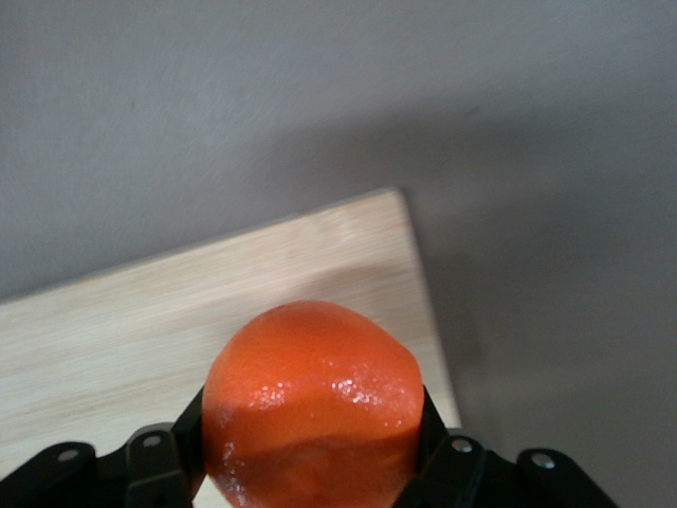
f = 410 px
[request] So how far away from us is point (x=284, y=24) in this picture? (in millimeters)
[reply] Roughly 172 millimeters from the viewpoint.
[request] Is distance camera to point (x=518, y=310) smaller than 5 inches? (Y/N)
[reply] N
